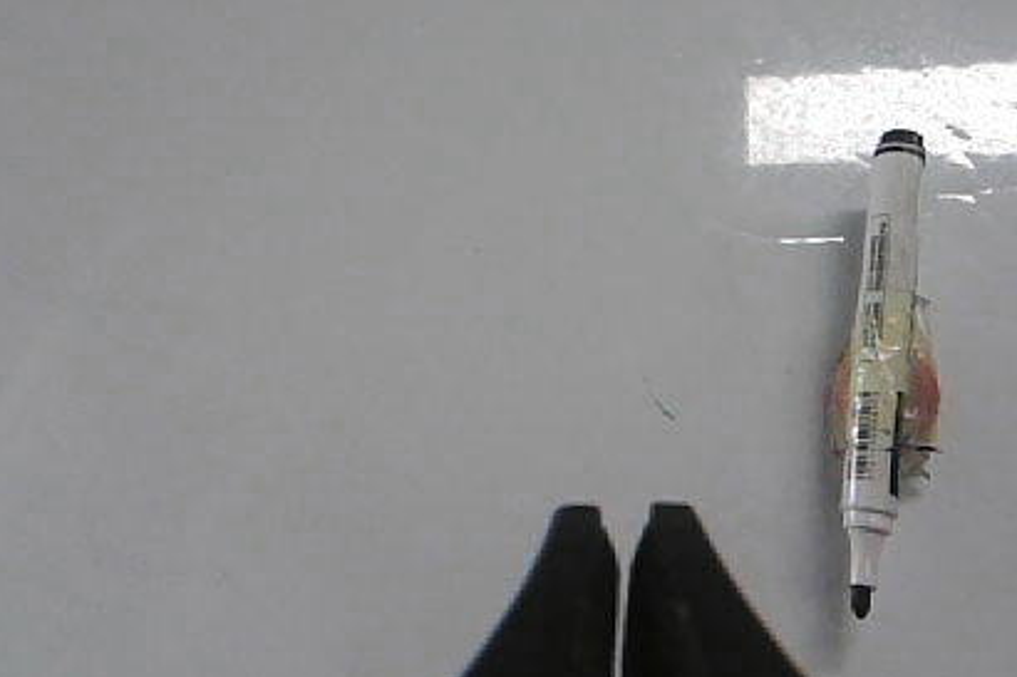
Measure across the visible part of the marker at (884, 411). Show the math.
Real size: about 12.3 cm
Edge pixels: (879, 564), (895, 131)
Size in pixels = sqrt((895 - 879)^2 + (564 - 131)^2) = 433 px
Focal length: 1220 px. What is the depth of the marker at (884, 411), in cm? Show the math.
Depth = focal length * real size / size in pixels = 1220 * 12.3 / 433 = 34.7 cm
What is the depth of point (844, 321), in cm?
36.2
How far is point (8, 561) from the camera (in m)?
0.33
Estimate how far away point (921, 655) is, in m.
0.32
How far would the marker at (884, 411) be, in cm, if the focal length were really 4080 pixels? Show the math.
Depth = focal length * real size / size in pixels = 4080 * 12.3 / 433 = 115.9 cm
